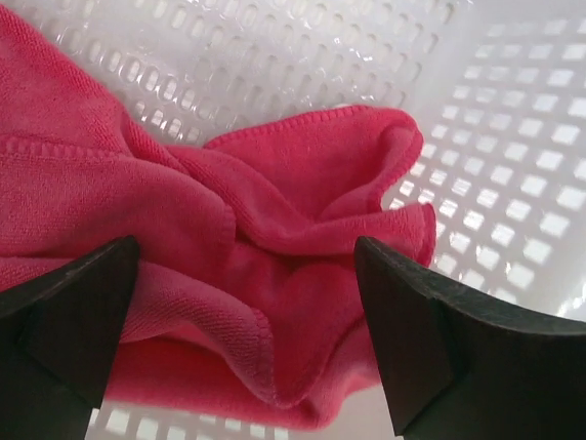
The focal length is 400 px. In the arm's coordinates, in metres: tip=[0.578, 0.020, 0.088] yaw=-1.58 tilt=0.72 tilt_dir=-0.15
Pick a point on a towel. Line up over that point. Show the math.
Towel: at (245, 327)
Where the gripper would land: (242, 233)
Error right in the image ≈ -0.002 m
Error up in the image ≈ -0.021 m
Image right, in the arm's axes = (cos(yaw), sin(yaw)) = (cos(-1.58), sin(-1.58)) = (-0.009, -1.000)
Image up, in the arm's axes = (-sin(yaw), cos(yaw)) = (1.000, -0.009)
Move = error right × image right + error up × image up = -0.002 × (-0.009, -1.000) + (-0.021) × (1.000, -0.009) = (-0.021, 0.002) m
Goal = tip + move = (0.578, 0.020) + (-0.021, 0.002) = (0.557, 0.022) m
Length of the move = √((-0.021)² + 0.002²) = 0.021 m
Already lined up (within 0.02 m)? 0.021 ≥ 0.02, so no
